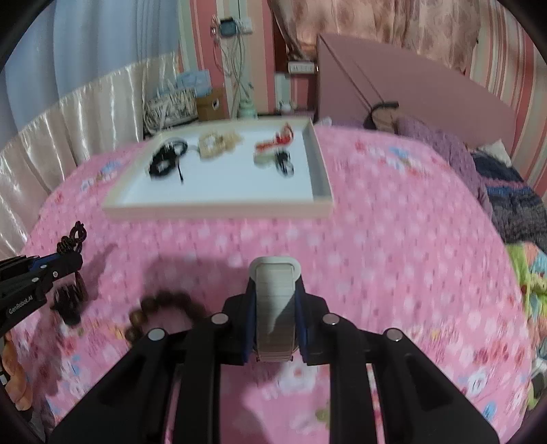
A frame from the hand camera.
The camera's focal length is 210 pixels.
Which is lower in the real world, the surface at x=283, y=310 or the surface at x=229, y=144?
It's the surface at x=229, y=144.
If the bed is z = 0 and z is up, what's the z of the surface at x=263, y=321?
Its height is 8.6 cm.
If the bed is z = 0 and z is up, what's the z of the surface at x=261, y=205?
It's 2.6 cm up.
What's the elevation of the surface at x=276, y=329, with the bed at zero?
It's 8.3 cm up.
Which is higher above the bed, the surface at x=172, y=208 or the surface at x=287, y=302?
It's the surface at x=287, y=302.
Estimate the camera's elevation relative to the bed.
It's 19.0 cm up.
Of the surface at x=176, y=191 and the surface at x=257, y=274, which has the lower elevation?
It's the surface at x=176, y=191.
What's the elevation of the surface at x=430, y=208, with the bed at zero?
Its height is 0.0 cm.
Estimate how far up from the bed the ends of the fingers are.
I'd estimate 6.7 cm.
